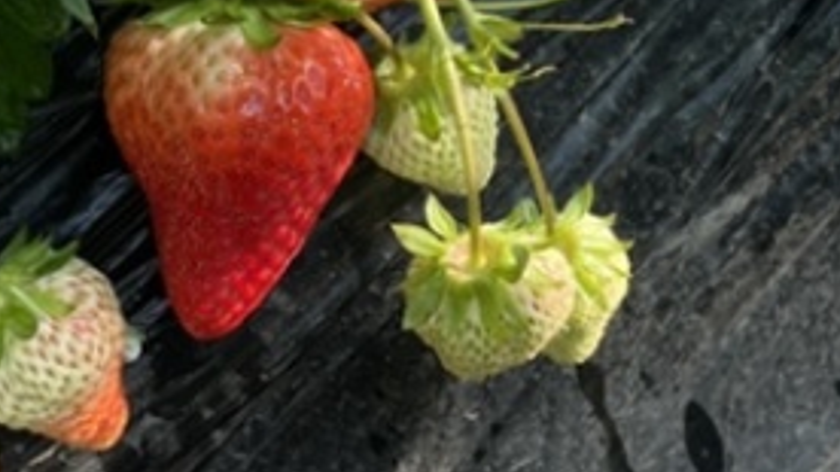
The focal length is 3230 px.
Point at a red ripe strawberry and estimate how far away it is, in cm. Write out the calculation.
Position in the image: (232, 144)
Edge pixels: (223, 333), (238, 4)
Apparent size = sqrt((238 - 223)^2 + (333 - 4)^2) = 329 px
Physical size ≈ 4.6 cm
Depth = focal length * physical size / apparent size = 3230 * 4.6 / 329 = 45.2 cm
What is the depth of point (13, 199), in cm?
47.3
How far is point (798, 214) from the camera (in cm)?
52.9
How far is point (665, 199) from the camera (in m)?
0.517
